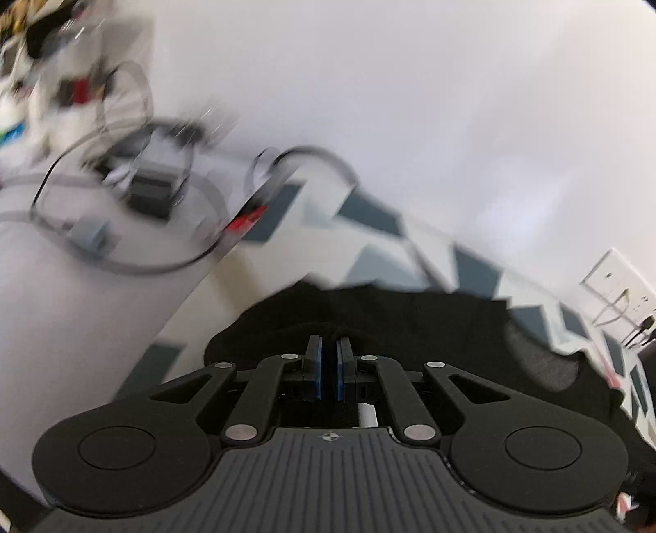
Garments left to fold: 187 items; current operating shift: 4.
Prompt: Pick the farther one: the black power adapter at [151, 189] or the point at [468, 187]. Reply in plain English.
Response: That's the point at [468, 187].

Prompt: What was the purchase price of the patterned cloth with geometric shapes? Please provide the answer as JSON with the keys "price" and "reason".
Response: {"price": null, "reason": "The price cannot be determined from the photo."}

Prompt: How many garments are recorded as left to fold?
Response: There are 187 items left to fold.

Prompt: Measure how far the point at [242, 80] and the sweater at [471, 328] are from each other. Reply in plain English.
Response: Around 46.7 cm, point to point.

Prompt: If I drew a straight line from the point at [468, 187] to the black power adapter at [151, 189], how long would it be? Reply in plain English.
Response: Estimated: 42.2 cm.

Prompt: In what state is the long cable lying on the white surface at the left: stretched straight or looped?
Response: Loosely looped.

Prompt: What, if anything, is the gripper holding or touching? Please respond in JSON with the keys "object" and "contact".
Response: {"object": "black fabric garment", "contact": "The fingertips appear to be at the fabric, but whether they are gripping it cannot be confirmed."}

